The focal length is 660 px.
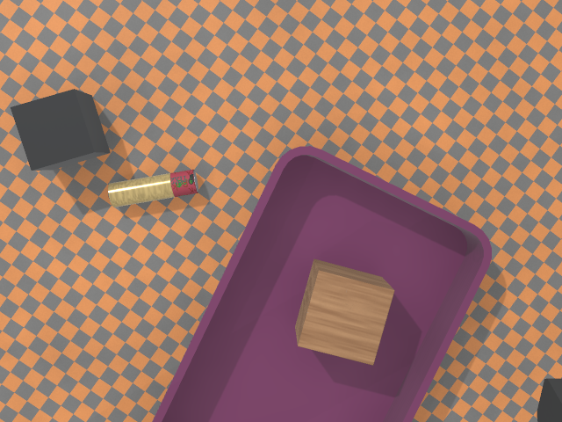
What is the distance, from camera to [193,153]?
399 mm

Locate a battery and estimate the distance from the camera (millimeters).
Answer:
[153,188], 386 millimeters

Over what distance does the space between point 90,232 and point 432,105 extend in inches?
8.65

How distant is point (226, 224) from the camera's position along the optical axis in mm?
403

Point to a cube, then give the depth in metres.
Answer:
(60, 130), 0.362 metres

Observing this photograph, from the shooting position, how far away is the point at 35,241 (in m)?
0.402

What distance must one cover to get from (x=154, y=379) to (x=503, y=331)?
219 millimetres

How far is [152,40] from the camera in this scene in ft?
1.292

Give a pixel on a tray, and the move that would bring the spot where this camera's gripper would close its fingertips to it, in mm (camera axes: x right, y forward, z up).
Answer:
[272, 286], offset (-1, 280, -12)

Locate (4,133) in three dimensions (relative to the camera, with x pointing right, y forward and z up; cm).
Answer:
(-16.2, 39.7, 4.6)

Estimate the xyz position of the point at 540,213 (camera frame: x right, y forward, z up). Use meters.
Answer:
(0.161, 0.405, -0.001)

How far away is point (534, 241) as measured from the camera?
1.332 feet

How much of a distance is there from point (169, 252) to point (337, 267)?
10.2cm

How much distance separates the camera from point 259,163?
1.313 ft

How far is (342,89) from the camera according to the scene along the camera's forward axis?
0.397 metres

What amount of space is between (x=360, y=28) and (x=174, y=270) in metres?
0.183

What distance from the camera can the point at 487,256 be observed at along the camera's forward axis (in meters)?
0.371
